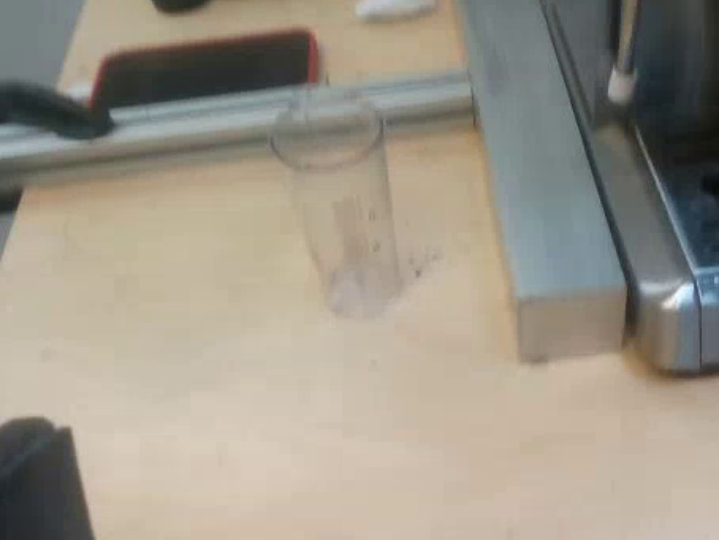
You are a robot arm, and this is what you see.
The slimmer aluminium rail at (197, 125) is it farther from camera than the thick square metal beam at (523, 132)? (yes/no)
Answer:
yes
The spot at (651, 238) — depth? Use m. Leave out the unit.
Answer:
0.435
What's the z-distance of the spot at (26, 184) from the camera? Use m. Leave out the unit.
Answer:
0.604
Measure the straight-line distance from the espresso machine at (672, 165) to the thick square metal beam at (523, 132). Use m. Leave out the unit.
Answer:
0.081
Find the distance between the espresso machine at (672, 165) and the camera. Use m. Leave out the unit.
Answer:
0.463
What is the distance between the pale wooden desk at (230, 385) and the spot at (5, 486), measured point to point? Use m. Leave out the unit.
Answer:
0.377
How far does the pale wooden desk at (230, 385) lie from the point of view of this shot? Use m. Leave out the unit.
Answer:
0.480
